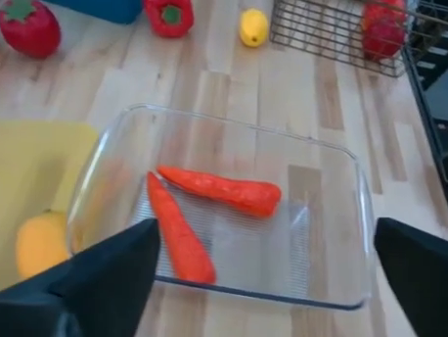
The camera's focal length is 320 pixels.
the orange fruit located at column 41, row 235 sideways distance from gripper (cm): 17.9 left
tool tip to the orange fruit located at column 41, row 235 along axis (cm): 13.9
